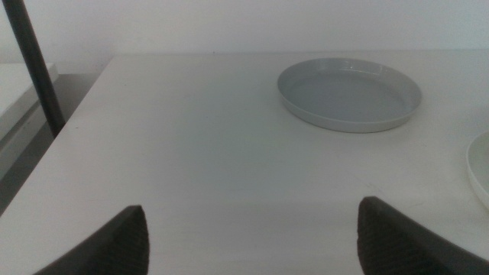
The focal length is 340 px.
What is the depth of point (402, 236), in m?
0.09
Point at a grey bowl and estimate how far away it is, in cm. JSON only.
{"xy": [348, 95], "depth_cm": 48.5}
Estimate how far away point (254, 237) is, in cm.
28.3
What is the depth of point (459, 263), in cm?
7.4
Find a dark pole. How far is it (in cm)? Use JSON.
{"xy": [38, 77], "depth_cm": 40.4}
